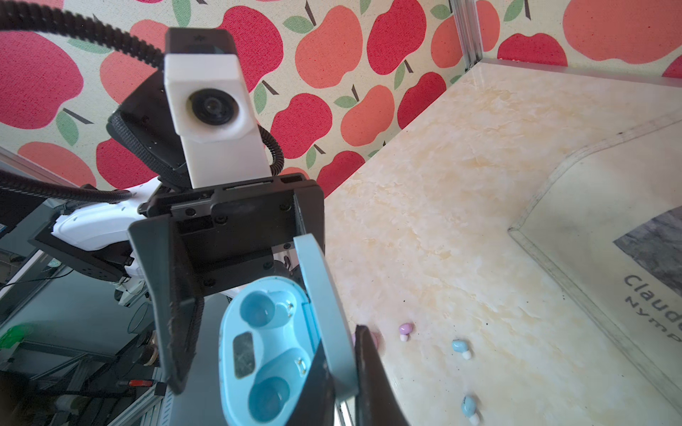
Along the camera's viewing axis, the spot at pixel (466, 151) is 0.533 m out.
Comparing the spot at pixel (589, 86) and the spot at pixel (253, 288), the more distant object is the spot at pixel (589, 86).
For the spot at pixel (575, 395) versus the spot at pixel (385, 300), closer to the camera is the spot at pixel (575, 395).
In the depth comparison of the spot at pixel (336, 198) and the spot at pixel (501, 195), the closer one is the spot at pixel (501, 195).
